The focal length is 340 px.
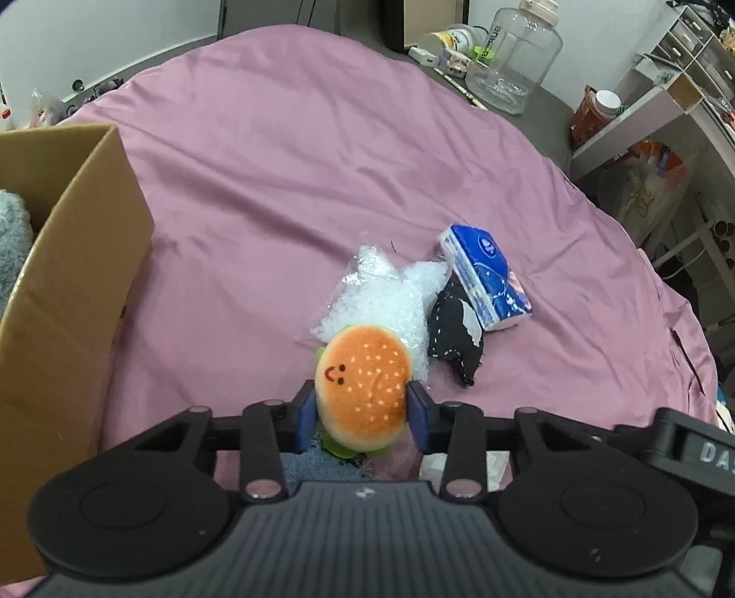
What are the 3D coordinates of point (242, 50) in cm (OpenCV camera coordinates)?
(-14.2, -30.2, 30.0)

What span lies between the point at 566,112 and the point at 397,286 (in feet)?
2.377

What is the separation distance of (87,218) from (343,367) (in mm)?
129

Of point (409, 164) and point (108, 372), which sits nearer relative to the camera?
point (108, 372)

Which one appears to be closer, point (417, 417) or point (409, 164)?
point (417, 417)

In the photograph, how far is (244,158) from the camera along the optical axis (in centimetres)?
23.1

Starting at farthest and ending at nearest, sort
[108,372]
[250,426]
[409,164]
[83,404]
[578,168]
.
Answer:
[578,168], [409,164], [108,372], [83,404], [250,426]

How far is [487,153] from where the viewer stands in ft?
1.026

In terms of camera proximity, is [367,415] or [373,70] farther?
[373,70]

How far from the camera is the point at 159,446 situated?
75 millimetres

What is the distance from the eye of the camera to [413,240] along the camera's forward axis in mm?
234

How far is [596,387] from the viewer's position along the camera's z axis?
8.51 inches

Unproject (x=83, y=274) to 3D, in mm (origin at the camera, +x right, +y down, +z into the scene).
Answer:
(-119, -14, 109)

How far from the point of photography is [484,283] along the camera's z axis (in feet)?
0.660

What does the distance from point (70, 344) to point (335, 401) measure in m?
0.117

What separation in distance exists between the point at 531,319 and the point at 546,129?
0.457m

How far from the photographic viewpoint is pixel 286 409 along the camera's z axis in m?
0.107

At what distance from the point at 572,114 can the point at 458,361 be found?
0.748 m

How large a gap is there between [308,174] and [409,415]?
0.621ft

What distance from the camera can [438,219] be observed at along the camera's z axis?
0.250 metres

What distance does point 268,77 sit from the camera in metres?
0.280

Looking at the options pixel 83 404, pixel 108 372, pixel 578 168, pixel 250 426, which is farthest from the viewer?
pixel 578 168

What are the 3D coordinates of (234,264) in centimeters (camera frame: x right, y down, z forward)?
(-7.8, -2.6, 19.6)
